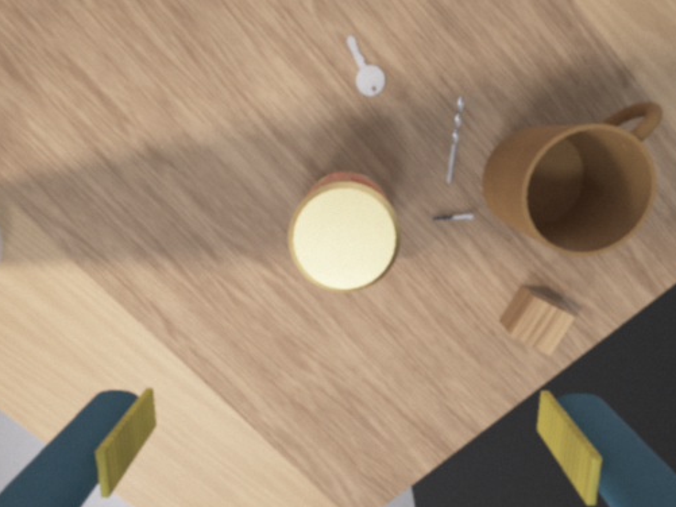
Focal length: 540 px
Please tell me the depth of the key seen at (x=366, y=72) as seen from the camera. Roughly is fine. Reply in plain English.

In this image, the depth of the key seen at (x=366, y=72) is roughly 43 centimetres.

Based on this photo, what's the distance between the can seen at (x=344, y=233) and the spot at pixel (x=657, y=144)? Roughly is fine. Reply in plain English.

The distance from the can seen at (x=344, y=233) to the spot at pixel (x=657, y=144) is 28 centimetres.

Tell me whether the can seen at (x=344, y=233) is closer to the camera than the bolt seen at (x=454, y=217). Answer yes or no.

Yes.

Estimate the distance between the camera and the cube seen at (x=536, y=320). Roughly is fine. Reply in plain English.

In this image, the depth of the cube seen at (x=536, y=320) is roughly 43 centimetres.

